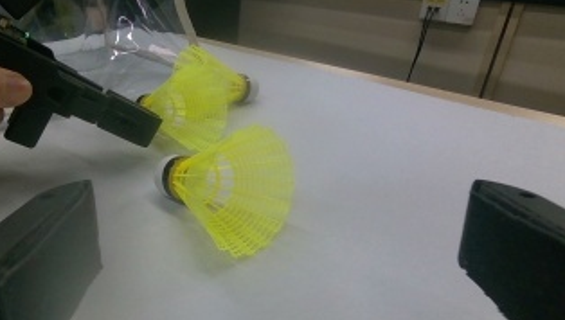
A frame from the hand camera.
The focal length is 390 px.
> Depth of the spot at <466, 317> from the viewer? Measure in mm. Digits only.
178
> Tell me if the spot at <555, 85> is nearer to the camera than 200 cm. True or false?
True
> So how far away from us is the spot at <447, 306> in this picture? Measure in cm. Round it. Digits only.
18
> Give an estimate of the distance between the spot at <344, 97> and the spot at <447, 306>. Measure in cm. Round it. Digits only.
26
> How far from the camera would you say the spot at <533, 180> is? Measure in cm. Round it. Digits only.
29
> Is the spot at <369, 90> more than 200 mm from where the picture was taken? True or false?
True
